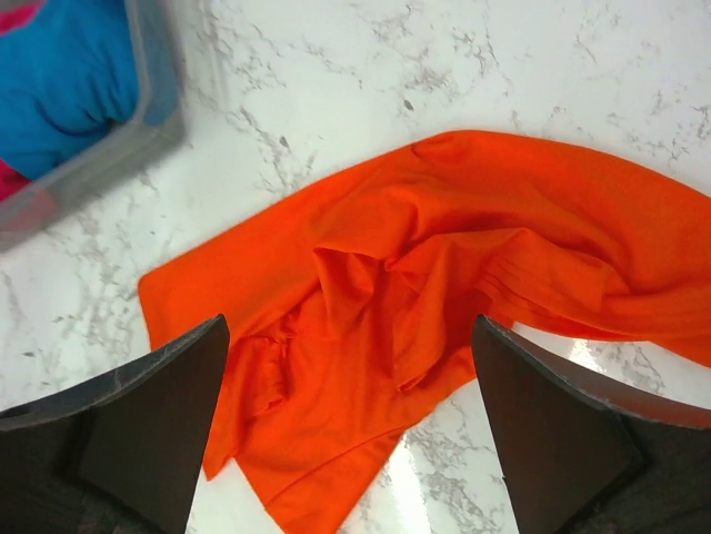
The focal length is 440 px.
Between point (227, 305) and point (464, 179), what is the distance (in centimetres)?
25.1

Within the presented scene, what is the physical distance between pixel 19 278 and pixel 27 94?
0.252 metres

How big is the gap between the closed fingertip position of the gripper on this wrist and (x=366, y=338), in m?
0.211

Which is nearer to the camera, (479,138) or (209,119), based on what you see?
(479,138)

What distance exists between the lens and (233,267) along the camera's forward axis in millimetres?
427

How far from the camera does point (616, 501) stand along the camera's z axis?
0.225 ft

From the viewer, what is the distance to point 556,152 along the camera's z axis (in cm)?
32.6

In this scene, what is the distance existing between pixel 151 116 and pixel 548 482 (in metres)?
0.463

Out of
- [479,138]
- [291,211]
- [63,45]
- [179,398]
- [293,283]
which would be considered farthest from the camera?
[63,45]

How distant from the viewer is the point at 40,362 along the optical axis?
0.528 meters

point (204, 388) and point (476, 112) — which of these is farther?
point (476, 112)

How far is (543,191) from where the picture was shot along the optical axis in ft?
1.065

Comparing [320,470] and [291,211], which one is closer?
[320,470]

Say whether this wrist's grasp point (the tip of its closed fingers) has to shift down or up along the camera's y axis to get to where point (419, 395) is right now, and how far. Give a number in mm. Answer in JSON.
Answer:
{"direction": "down", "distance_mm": 75}

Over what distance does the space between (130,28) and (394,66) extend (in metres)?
0.260

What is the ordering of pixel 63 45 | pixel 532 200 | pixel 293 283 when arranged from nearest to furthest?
pixel 532 200
pixel 293 283
pixel 63 45

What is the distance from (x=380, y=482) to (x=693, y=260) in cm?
27.5

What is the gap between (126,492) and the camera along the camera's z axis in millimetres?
83

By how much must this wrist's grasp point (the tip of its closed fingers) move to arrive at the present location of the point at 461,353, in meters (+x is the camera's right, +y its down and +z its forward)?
(0.082, 0.042, 0.171)

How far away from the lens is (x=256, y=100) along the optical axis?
0.454 meters

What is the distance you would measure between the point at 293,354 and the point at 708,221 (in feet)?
1.063

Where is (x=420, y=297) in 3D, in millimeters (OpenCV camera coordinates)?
(51, 22, 329)

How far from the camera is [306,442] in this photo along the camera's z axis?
0.370 meters

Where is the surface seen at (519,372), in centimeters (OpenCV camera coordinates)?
(4.1, 2.6, 10.7)

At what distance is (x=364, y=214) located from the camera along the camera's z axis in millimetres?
347

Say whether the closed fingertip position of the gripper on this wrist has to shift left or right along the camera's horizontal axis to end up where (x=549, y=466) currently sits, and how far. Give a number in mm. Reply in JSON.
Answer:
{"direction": "right", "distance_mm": 44}

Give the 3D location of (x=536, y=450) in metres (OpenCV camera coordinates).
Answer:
(0.042, 0.041, 0.098)
